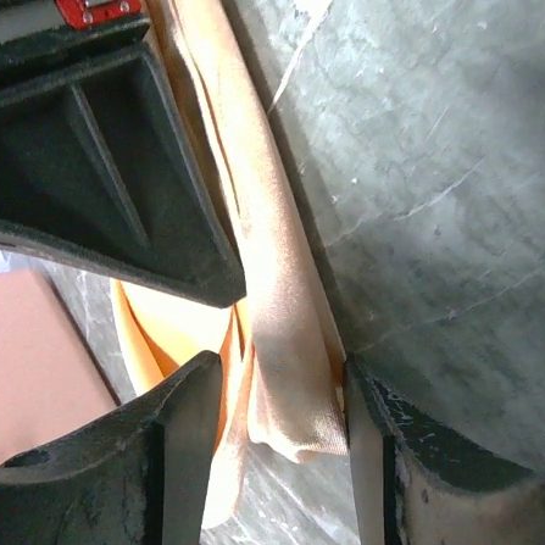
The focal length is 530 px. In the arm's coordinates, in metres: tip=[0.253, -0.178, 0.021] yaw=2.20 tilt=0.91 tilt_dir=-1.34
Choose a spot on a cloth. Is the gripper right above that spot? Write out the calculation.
Cloth: at (272, 335)
Going straight down, the gripper lands at: (306, 345)
Gap right in the image ~ -0.012 m
Gap up in the image ~ -0.001 m
Image right, in the arm's axes = (cos(yaw), sin(yaw)) = (cos(2.20), sin(2.20)) = (-0.589, 0.808)
Image up, in the arm's axes = (-sin(yaw), cos(yaw)) = (-0.808, -0.589)
Move = gap right * image right + gap up * image up = -0.012 * (-0.589, 0.808) + (-0.001) * (-0.808, -0.589) = (0.008, -0.009) m
Goal = tip + move = (0.253, -0.178) + (0.008, -0.009) = (0.261, -0.187) m
Distance to move = sqrt(0.008**2 + (-0.009)**2) = 0.012 m
Lined up (within 0.02 m)? 0.012 < 0.02, so yes
